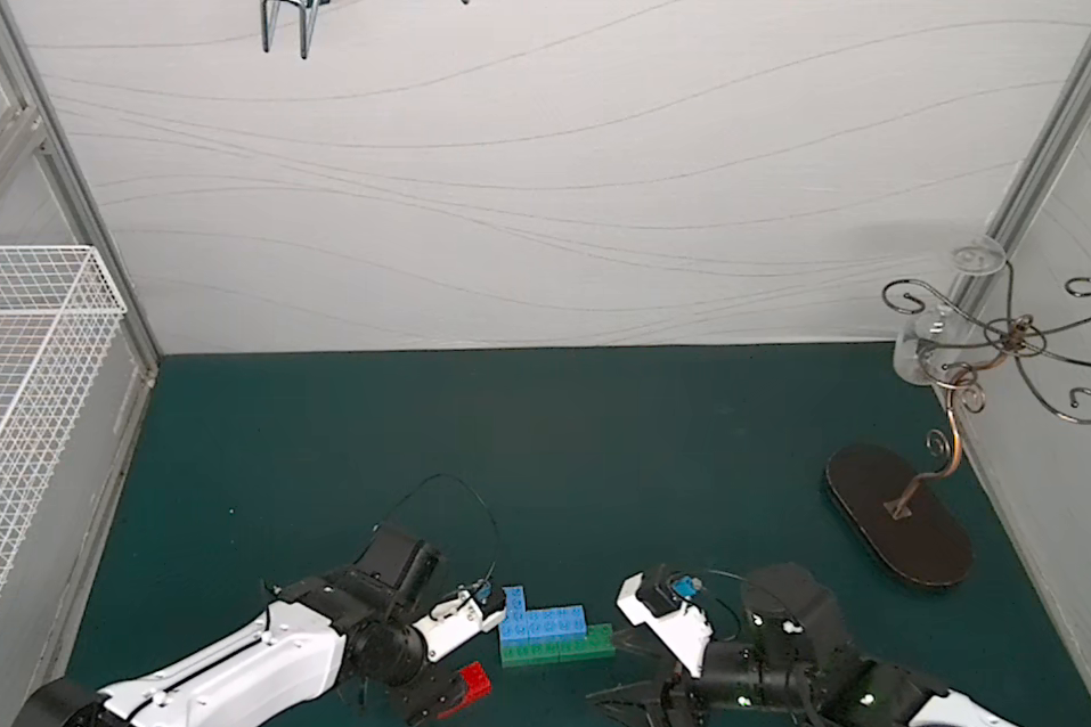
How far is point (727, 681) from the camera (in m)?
0.692
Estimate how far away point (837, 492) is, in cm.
106.5
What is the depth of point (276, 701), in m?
0.564
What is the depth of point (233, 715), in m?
0.519
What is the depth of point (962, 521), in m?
1.038
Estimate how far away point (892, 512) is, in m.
1.049
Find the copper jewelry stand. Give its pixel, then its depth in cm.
(921, 522), 103.5 cm
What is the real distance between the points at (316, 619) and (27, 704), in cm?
20.2
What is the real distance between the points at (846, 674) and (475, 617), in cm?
33.4
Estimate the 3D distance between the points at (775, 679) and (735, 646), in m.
0.045
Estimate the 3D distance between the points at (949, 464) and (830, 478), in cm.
17.1
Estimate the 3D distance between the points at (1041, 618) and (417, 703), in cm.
74.3
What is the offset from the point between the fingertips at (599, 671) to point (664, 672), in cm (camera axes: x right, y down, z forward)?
4.7, -2.0, -7.4
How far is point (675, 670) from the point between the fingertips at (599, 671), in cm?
9.7
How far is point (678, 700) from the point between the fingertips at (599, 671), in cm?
10.6
